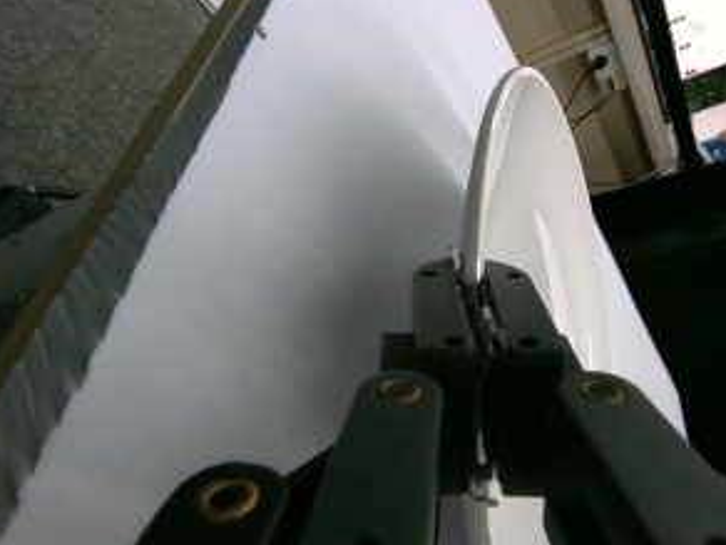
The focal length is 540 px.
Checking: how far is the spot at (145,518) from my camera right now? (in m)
It's about 0.089 m away.
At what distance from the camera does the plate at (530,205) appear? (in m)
Depth: 0.241 m.
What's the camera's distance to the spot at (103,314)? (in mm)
The camera is 93 mm from the spot at (103,314).
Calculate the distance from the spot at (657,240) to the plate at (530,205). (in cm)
Just about 124.9 cm.
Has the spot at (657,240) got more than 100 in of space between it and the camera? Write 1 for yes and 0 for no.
0
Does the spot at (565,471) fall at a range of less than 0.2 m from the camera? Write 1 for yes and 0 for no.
1
